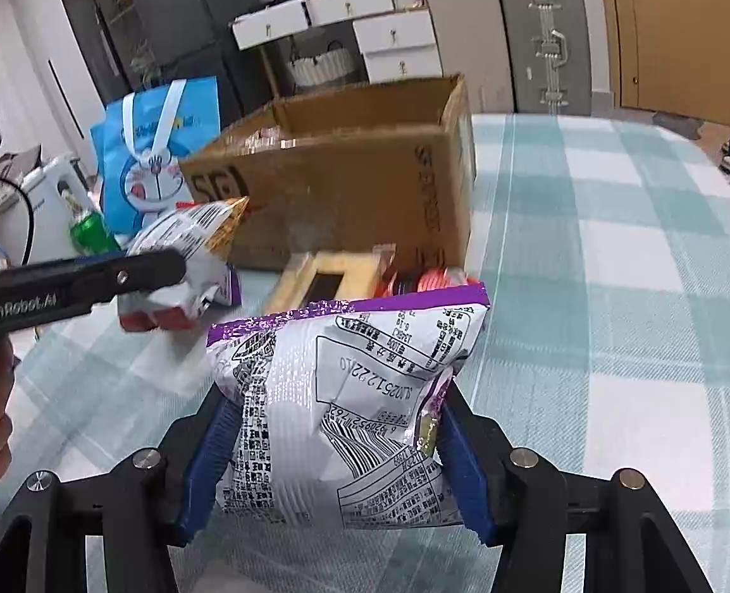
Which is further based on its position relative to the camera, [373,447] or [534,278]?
[534,278]

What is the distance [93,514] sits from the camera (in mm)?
57

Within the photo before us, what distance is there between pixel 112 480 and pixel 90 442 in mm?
238

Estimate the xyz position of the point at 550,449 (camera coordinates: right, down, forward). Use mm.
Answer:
(98, 80, 176)

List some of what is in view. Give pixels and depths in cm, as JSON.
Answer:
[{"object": "purple-edged silver packet", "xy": [348, 356], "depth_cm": 10.0}]

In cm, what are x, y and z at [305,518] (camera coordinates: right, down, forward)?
(-1.5, 6.2, 9.5)

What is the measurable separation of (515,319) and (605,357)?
2.64 inches

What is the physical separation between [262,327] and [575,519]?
96mm

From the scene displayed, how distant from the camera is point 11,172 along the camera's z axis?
1.368 metres

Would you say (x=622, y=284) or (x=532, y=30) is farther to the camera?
(x=532, y=30)

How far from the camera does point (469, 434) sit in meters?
0.089

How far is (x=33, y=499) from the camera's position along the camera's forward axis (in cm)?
5.0

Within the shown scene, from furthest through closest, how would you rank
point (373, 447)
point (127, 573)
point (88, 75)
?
point (88, 75), point (373, 447), point (127, 573)

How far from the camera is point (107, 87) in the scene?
2471mm

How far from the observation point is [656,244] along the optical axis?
0.872 feet

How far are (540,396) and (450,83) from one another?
0.286 m

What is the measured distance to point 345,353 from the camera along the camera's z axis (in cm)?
10.1

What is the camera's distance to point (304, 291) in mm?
239
